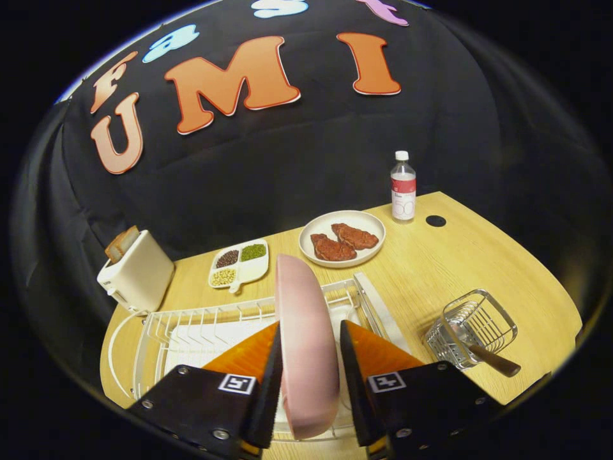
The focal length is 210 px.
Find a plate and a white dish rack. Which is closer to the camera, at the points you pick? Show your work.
Plate: at (359, 219), depth ≈ 48.7 cm
White dish rack: at (186, 336), depth ≈ 29.5 cm
Compare the depths: 29.5 < 48.7
Closer: white dish rack
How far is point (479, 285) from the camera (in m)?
0.262
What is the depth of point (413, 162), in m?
0.551
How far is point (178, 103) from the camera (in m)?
0.353
